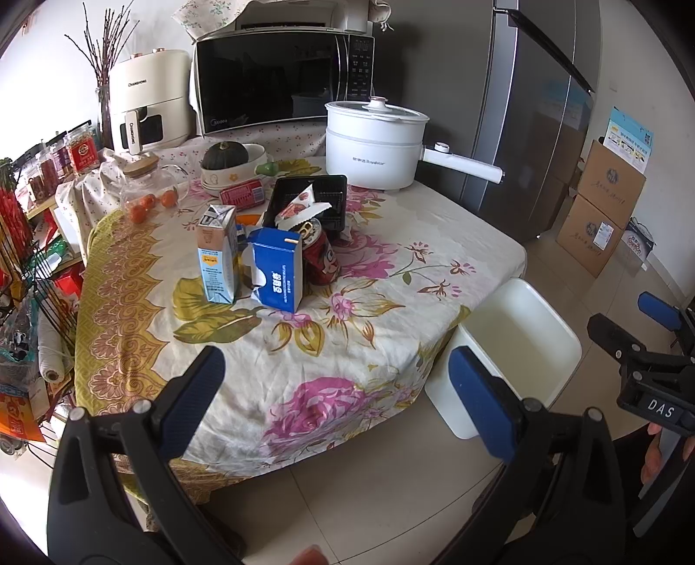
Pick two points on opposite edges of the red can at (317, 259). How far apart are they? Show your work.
Actual span ≈ 8.3 cm
Endpoints: (302, 225), (328, 284)
Span in pixels = √((328 - 302)² + (284 - 225)²) = 64 px
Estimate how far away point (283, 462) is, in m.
0.310
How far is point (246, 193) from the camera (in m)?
0.464
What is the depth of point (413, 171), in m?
0.563
